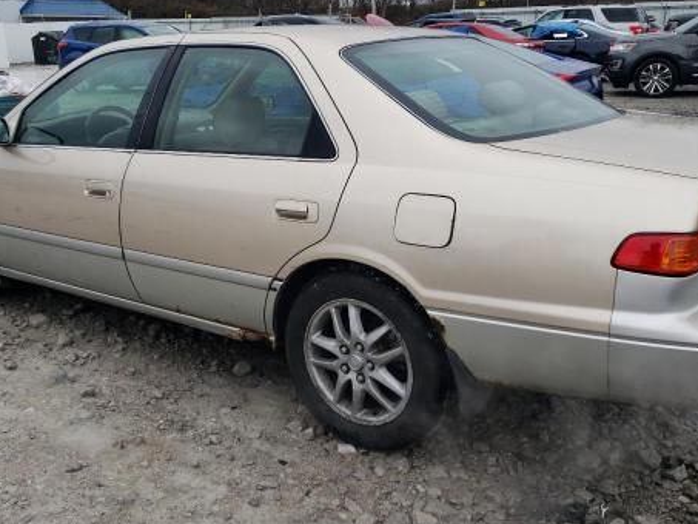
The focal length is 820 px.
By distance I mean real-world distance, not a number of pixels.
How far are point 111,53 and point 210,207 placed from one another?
1148mm

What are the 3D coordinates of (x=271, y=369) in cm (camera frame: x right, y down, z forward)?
(-36, 50, 382)

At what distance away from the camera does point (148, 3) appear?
200 ft

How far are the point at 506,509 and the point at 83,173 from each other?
2.29m

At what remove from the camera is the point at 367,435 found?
3.01 meters

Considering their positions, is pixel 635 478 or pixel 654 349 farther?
pixel 635 478

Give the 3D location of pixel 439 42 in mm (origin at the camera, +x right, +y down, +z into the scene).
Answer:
(399, -965, 3595)

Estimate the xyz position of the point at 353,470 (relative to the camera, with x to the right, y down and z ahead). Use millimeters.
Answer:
(17, 761, 2970)

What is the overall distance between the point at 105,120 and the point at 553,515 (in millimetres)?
2564

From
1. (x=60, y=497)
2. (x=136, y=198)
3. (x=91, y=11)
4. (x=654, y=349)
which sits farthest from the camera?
(x=91, y=11)

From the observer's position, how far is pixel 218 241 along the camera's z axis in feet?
10.3

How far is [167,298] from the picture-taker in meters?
3.48

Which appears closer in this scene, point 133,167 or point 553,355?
point 553,355

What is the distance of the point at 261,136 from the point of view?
317 centimetres

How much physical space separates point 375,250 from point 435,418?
63cm

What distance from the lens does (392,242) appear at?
2.68 m

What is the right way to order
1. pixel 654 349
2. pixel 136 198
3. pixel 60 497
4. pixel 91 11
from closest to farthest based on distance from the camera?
pixel 654 349 < pixel 60 497 < pixel 136 198 < pixel 91 11

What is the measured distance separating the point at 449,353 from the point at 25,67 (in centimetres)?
3405

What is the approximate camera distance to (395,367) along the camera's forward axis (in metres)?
2.93

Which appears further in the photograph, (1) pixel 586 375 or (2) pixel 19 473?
(2) pixel 19 473

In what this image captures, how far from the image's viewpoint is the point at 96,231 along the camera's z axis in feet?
11.9

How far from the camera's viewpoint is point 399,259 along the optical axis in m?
2.68

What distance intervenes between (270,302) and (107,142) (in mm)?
1186
